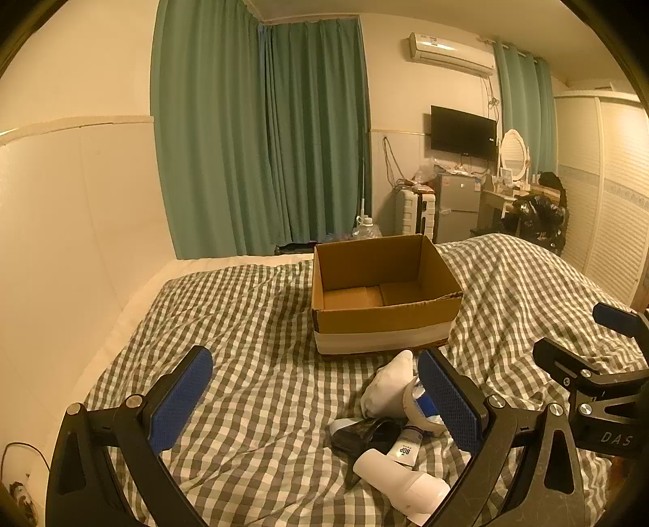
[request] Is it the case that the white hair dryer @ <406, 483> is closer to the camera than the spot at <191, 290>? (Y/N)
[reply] Y
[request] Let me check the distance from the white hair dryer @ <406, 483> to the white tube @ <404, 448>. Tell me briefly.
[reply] Around 6.4 cm.
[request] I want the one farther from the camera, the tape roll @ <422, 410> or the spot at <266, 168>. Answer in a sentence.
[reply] The spot at <266, 168> lies farther out.
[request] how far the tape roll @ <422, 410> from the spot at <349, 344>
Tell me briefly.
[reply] Roughly 14.5 cm in a straight line.
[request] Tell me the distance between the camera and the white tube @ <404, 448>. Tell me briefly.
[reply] Close to 21.3 cm.
